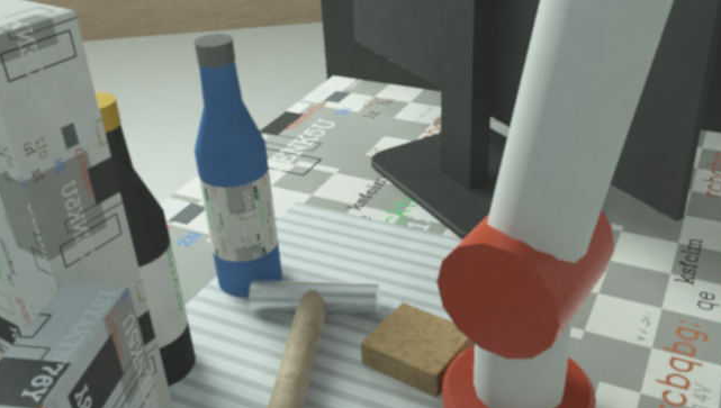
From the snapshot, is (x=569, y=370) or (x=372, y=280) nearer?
(x=569, y=370)

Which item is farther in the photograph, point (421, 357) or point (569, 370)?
point (421, 357)

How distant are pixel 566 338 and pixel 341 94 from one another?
0.663 metres

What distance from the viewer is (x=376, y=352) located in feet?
1.942

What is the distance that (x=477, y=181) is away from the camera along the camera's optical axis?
815mm

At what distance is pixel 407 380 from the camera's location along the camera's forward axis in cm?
58.5

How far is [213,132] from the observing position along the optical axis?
0.618 meters

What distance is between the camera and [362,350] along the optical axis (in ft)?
1.971

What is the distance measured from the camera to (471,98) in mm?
760

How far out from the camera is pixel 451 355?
579mm

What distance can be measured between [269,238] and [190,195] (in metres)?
0.217

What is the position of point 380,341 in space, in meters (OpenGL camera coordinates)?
(0.016, -0.108, -0.598)

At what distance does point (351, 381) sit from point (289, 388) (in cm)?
5.8

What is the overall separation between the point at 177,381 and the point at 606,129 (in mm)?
390

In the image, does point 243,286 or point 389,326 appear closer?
point 389,326

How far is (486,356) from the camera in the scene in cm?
49.9

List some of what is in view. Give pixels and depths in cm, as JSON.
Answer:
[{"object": "box", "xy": [414, 347], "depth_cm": 58.9}, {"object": "hammer", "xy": [299, 352], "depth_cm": 59.0}, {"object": "bottle", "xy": [234, 174], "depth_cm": 62.9}]

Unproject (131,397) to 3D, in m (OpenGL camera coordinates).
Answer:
(-0.124, -0.104, -0.415)
